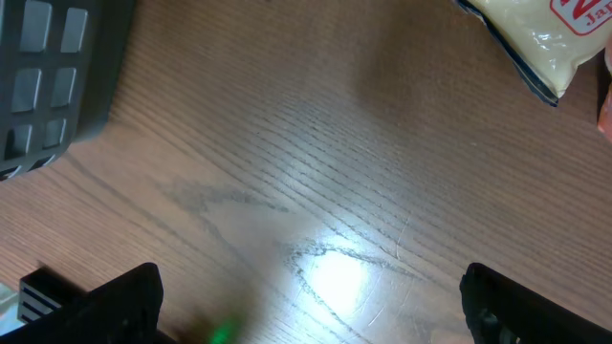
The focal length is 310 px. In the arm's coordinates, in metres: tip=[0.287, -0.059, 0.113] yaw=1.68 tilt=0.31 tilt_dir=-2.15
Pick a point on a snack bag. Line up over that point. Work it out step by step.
Snack bag: at (551, 32)
Spot straight below the gripper: (349, 177)
Error right in the image: about 0.085 m
Error up in the image: about 0.082 m
Image right, in the arm's axes = (cos(yaw), sin(yaw)) = (cos(1.68), sin(1.68)) = (-0.109, 0.994)
Image up, in the arm's axes = (-sin(yaw), cos(yaw)) = (-0.994, -0.109)
Move = error right * image right + error up * image up = 0.085 * (-0.109, 0.994) + 0.082 * (-0.994, -0.109) = (-0.091, 0.076) m
Goal = tip + move = (0.287, -0.059) + (-0.091, 0.076) = (0.196, 0.017) m
Distance to move = sqrt((-0.091)^2 + 0.076^2) = 0.119 m
Lined up before the move (within 0.02 m)? 0.119 >= 0.02, so no
